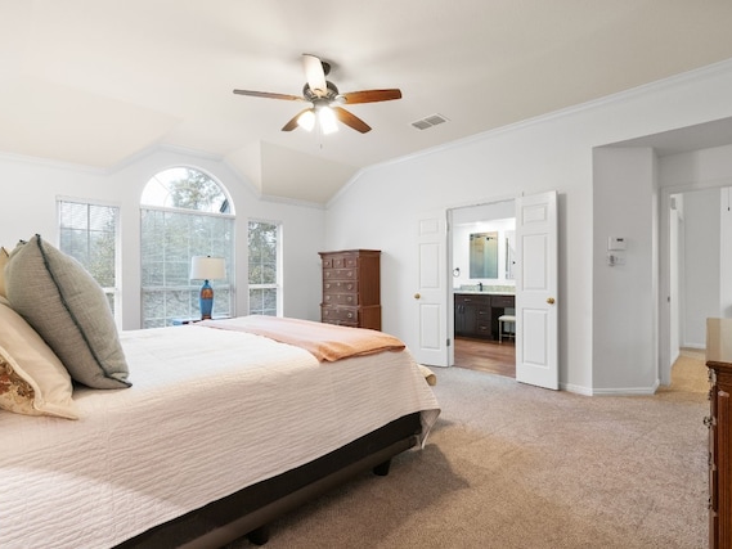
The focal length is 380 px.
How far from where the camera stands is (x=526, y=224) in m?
3.97

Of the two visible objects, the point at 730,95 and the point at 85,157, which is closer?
the point at 730,95

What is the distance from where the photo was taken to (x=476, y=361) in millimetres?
4910

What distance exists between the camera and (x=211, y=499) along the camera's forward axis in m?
1.40

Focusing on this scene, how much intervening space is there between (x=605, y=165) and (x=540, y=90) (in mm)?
979

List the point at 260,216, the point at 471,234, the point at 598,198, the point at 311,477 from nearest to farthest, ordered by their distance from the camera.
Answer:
the point at 311,477, the point at 598,198, the point at 260,216, the point at 471,234

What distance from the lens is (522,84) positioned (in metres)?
3.21

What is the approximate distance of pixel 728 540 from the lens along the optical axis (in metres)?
1.14

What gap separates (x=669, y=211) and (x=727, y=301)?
2403 millimetres

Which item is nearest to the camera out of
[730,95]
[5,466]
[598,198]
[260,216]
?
[5,466]

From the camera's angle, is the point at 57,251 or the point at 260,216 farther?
the point at 260,216

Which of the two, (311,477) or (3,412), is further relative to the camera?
(311,477)

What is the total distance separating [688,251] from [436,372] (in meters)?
4.45

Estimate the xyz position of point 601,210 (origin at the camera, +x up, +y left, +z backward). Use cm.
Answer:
(62, -228, -357)

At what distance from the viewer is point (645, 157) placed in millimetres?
3481

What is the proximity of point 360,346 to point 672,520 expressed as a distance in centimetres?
168

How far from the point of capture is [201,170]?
16.4ft

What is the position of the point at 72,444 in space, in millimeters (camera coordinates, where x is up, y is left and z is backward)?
(-490, 843, -1124)

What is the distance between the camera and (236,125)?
163 inches

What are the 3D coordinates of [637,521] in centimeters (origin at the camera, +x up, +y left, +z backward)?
(-116, -127, -173)

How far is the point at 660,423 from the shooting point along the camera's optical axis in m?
2.81

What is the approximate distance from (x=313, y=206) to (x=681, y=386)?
207 inches

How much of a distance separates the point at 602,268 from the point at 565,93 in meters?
1.66
